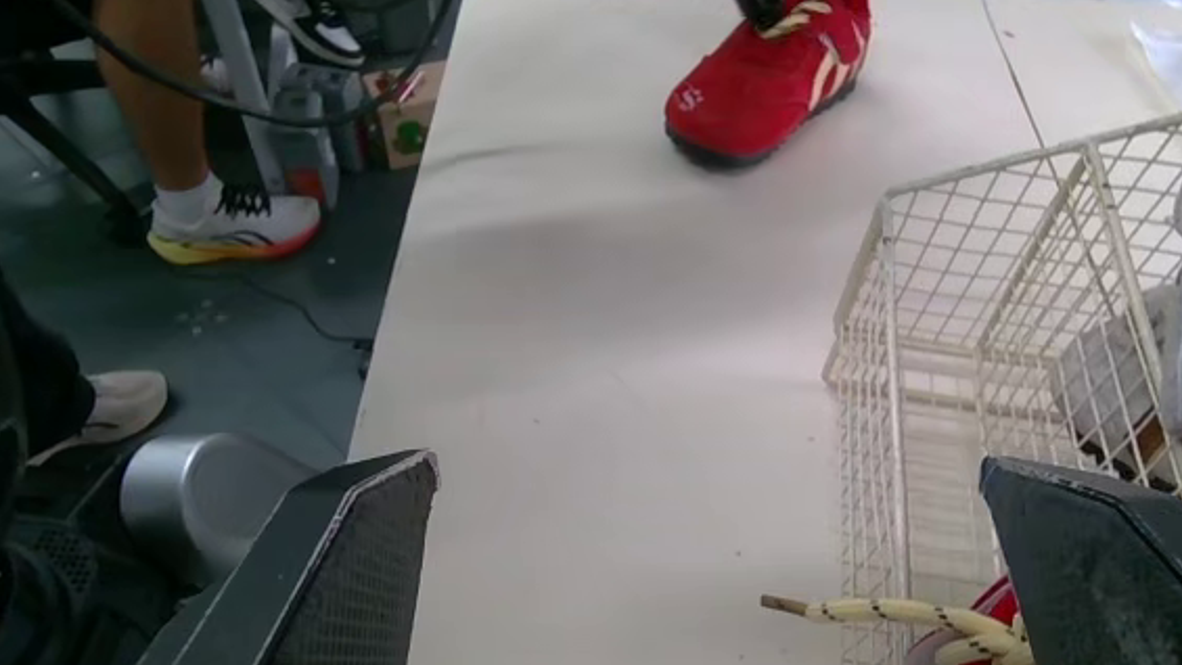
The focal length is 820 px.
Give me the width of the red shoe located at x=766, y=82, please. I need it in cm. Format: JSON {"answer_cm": 6.8}
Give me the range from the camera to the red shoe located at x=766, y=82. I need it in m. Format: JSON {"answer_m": 0.456}
